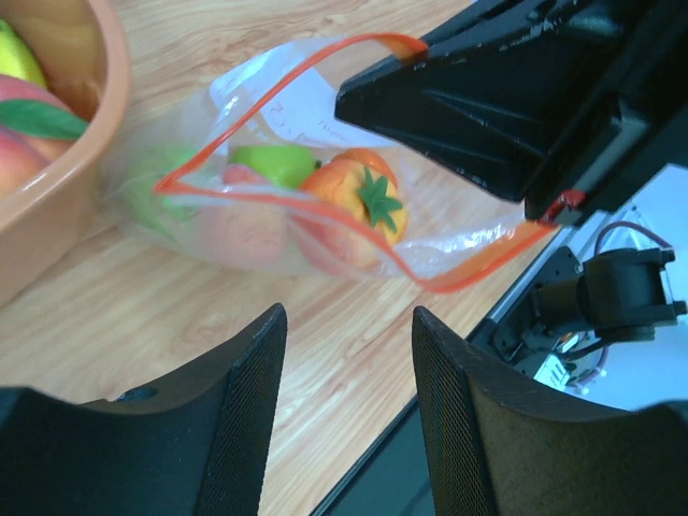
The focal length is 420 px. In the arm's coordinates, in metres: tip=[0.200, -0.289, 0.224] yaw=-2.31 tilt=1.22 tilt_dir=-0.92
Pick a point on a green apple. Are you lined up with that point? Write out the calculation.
Green apple: at (285, 166)
Where the gripper would land if lowered vertically: (228, 362)
Gap right in the picture ≈ 0.010 m
Gap up in the picture ≈ 0.131 m
Picture right, in the arm's axes = (cos(yaw), sin(yaw)) = (cos(-2.31), sin(-2.31)) = (-0.674, -0.739)
Picture up, in the arm's axes = (-sin(yaw), cos(yaw)) = (0.739, -0.674)
Move = gap right × picture right + gap up × picture up = 0.010 × (-0.674, -0.739) + 0.131 × (0.739, -0.674) = (0.090, -0.096) m
New position = tip + move = (0.200, -0.289) + (0.090, -0.096) = (0.290, -0.385) m
Distance to move = √(0.090² + (-0.096)²) = 0.132 m
Lined up (within 0.02 m)? 0.132 ≥ 0.02, so no
